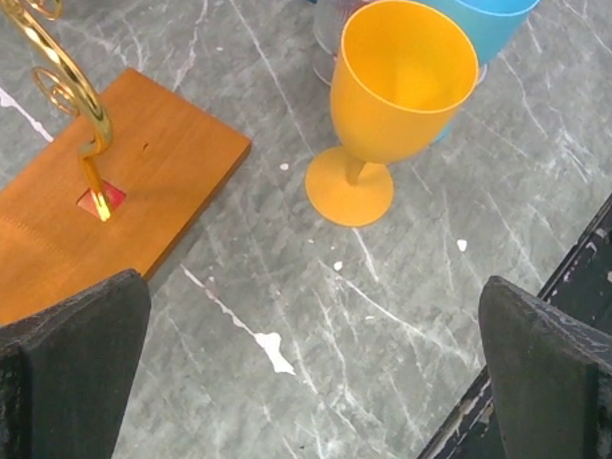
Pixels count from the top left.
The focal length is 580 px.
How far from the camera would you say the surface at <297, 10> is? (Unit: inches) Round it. It's 21 inches away.
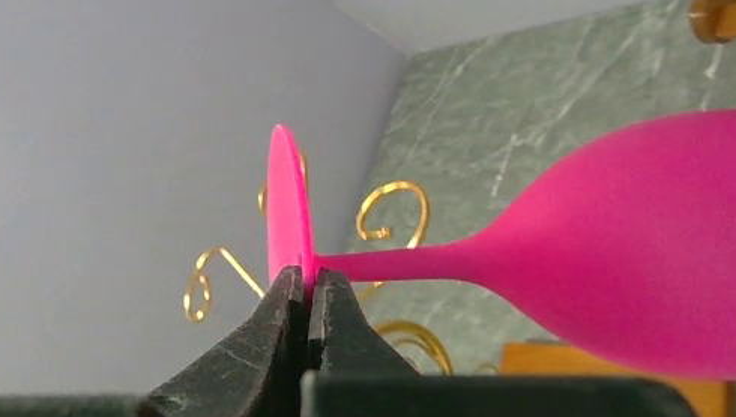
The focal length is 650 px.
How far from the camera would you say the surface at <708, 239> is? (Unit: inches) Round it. It's 6 inches away.
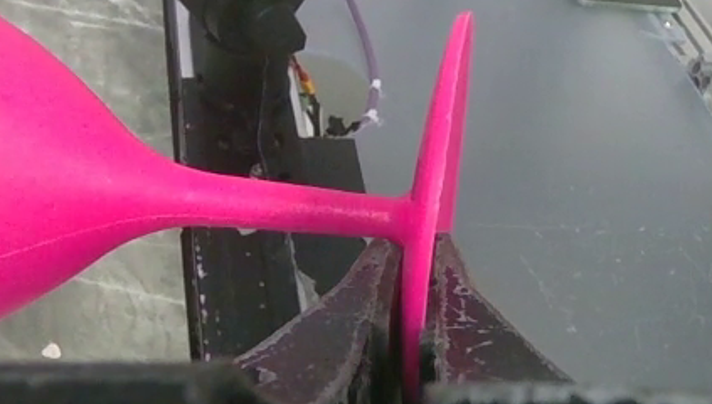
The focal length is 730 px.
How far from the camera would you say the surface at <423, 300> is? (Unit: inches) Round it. It's 4 inches away.
